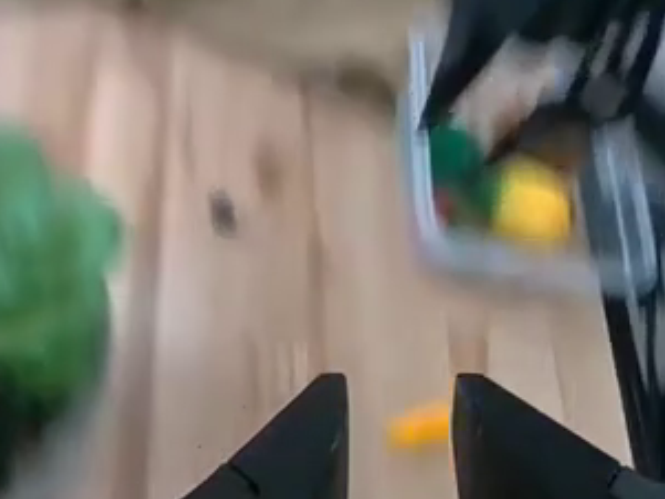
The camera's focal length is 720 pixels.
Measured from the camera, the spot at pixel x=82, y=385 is 239 millimeters away.
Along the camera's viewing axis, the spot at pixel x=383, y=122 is 517 millimeters out.
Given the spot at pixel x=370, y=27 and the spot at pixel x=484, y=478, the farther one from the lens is the spot at pixel x=370, y=27.
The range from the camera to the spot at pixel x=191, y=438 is 377 millimeters.
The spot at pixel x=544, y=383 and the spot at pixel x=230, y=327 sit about 213 millimeters from each other.
